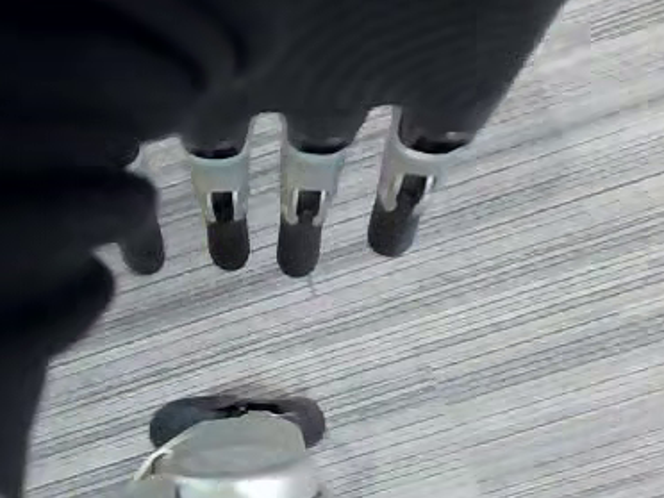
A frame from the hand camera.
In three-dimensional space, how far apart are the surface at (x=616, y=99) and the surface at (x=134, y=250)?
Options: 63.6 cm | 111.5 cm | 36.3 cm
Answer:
63.6 cm
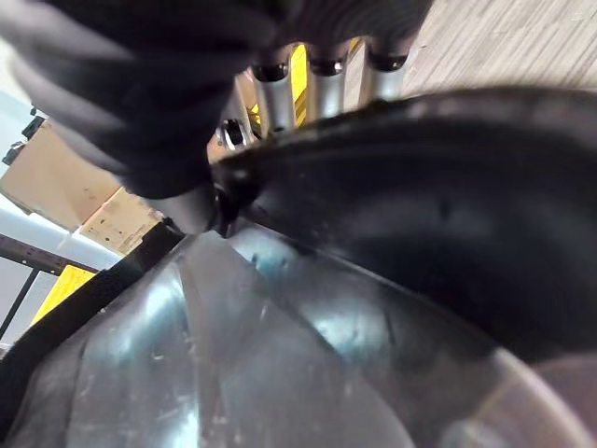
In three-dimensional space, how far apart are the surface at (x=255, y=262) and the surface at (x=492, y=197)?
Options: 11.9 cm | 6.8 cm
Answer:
6.8 cm
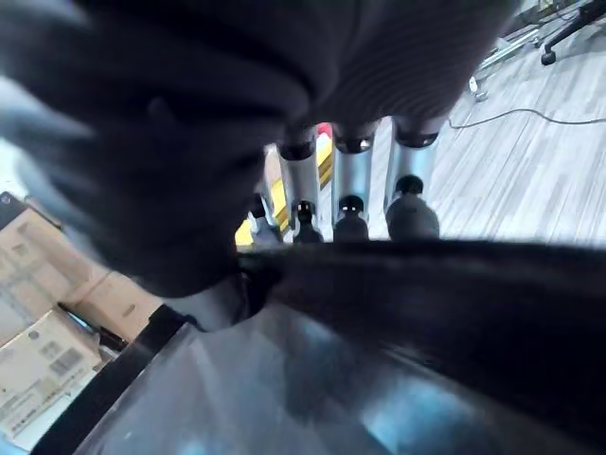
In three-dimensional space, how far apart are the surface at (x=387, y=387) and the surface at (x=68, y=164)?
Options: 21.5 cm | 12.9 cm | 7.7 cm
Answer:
7.7 cm
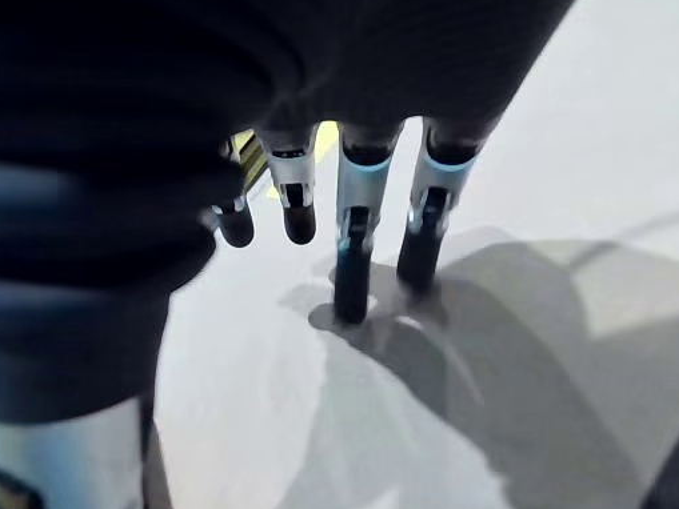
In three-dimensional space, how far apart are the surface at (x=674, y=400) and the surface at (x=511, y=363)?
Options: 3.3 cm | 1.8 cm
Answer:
3.3 cm
